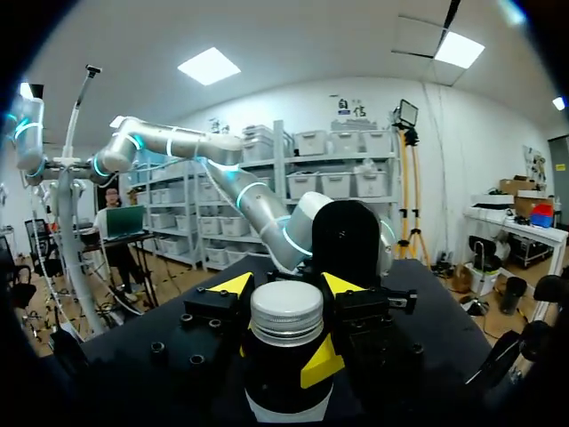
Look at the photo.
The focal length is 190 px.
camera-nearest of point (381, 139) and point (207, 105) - point (381, 139)
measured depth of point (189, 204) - 2.31 meters
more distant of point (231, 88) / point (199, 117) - point (199, 117)
